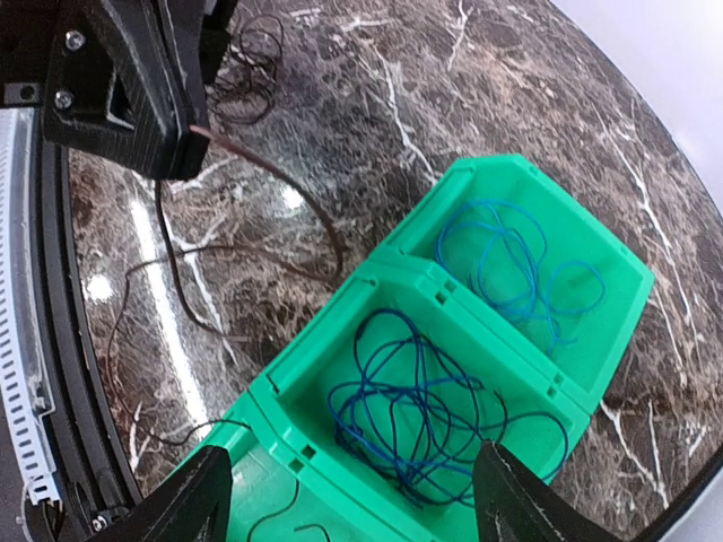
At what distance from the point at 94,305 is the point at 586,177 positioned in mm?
487

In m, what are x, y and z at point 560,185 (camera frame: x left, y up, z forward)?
(-0.207, 0.085, 0.337)

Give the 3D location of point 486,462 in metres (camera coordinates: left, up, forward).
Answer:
(-0.036, -0.051, 0.091)

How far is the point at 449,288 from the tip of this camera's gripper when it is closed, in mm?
142

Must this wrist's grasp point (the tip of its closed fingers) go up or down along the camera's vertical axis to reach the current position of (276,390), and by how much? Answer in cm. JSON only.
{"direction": "down", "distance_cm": 2.1}

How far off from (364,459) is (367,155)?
0.825 ft

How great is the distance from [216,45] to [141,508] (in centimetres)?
16.5

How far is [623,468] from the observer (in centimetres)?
25.4

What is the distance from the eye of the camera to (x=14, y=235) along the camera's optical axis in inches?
11.85

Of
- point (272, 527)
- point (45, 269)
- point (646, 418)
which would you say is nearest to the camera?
point (272, 527)

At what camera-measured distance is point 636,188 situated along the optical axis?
34.3 centimetres

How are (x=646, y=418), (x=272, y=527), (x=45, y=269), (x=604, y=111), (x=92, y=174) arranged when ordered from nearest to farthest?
(x=272, y=527) → (x=646, y=418) → (x=45, y=269) → (x=92, y=174) → (x=604, y=111)

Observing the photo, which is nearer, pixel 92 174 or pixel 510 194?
pixel 510 194

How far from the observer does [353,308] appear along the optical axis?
0.248m

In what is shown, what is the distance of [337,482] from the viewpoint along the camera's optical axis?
0.182 meters

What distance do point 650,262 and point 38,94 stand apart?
478mm

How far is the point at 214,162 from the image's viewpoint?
1.089ft

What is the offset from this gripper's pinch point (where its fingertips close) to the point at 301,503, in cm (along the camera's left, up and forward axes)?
(3.6, -11.4, 15.0)

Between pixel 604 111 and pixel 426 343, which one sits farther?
pixel 604 111

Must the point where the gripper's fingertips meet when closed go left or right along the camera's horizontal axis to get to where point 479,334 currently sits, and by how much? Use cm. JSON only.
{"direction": "right", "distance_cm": 7.2}

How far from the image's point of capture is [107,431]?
9.99 inches

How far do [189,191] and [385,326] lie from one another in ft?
0.682

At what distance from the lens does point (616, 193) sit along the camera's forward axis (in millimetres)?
339

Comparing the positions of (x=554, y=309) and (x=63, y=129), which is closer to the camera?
(x=63, y=129)

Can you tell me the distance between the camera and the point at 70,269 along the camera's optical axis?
0.295m

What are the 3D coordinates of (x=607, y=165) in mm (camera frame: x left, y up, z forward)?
(-281, 116, 350)

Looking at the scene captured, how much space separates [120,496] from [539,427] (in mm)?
317
